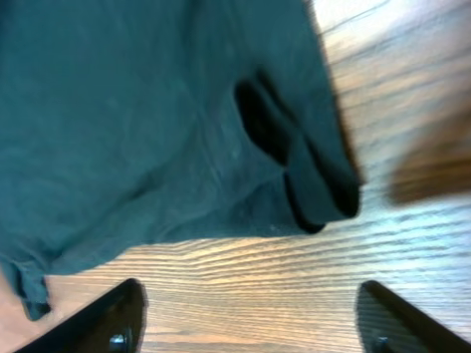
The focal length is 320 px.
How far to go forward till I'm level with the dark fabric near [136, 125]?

6.3 cm

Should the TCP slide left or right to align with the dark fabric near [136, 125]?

Left

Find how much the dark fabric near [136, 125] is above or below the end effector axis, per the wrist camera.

3.4 cm up

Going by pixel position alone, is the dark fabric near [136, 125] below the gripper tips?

No

